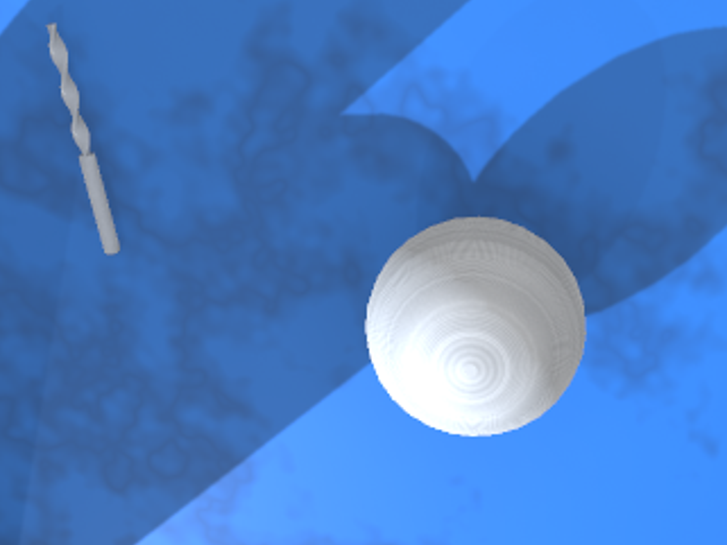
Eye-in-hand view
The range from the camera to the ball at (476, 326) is 259 mm.
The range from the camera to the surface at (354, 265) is 317 mm.
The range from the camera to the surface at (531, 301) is 262 mm.
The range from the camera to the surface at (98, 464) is 349 mm.
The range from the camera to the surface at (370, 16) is 294 mm.
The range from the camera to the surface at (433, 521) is 340 mm.
